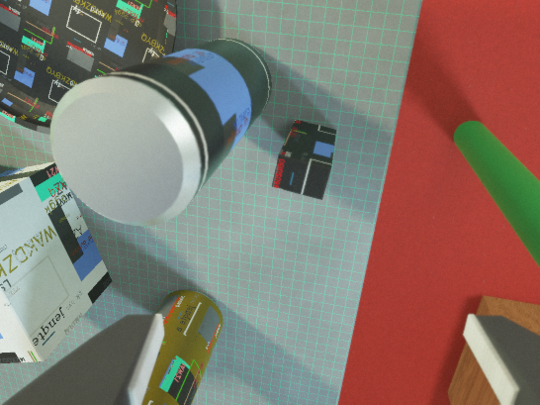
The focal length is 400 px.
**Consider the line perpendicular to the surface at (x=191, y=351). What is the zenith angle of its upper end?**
90°

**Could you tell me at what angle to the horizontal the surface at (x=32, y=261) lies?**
90°

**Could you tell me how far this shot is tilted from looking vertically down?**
30°

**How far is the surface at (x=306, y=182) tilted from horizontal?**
0°

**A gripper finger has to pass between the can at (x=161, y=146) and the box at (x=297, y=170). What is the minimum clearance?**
2.0 centimetres

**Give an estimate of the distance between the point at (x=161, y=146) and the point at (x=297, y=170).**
8.6 centimetres

